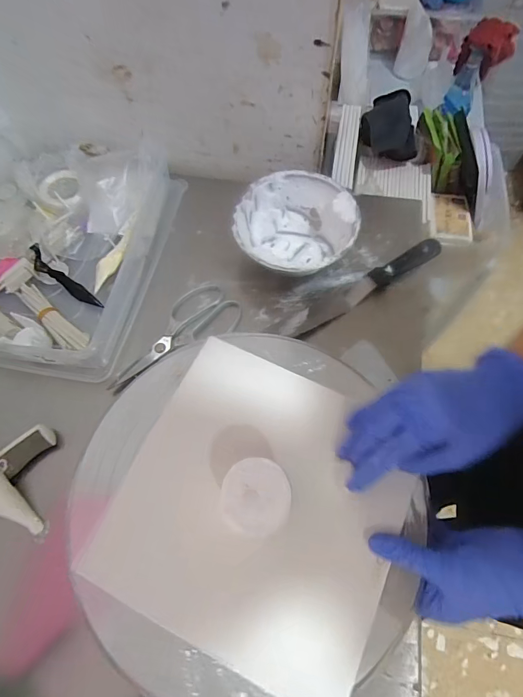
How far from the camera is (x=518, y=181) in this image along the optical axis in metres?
1.54

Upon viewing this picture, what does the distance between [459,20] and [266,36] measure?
94.2 cm

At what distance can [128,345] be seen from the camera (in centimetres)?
51.2

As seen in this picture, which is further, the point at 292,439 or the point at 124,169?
the point at 124,169

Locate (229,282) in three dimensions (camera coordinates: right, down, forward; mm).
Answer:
(-46, -96, 566)

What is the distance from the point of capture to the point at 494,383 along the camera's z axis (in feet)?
0.97

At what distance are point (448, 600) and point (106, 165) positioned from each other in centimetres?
64.5

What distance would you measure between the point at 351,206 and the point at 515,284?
120.9 cm

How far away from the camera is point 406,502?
0.32 m

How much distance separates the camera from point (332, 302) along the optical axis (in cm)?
54.8

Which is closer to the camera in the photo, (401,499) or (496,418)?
(496,418)

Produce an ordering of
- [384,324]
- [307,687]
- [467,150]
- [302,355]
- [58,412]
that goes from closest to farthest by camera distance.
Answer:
1. [307,687]
2. [302,355]
3. [58,412]
4. [384,324]
5. [467,150]

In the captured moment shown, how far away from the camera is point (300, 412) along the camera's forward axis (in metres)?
0.34

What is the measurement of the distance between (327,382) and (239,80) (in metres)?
0.42

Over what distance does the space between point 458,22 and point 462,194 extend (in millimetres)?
650

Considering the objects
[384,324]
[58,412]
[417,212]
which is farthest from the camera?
[417,212]

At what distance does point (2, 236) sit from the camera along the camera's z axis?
0.57 meters

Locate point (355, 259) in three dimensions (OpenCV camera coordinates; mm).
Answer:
(139, -133, 580)

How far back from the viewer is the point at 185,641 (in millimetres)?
273

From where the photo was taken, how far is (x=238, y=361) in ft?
1.17

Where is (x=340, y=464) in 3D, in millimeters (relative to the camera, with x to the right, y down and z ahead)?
(64, 94, 316)

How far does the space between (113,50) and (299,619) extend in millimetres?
657

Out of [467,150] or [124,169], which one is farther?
[467,150]
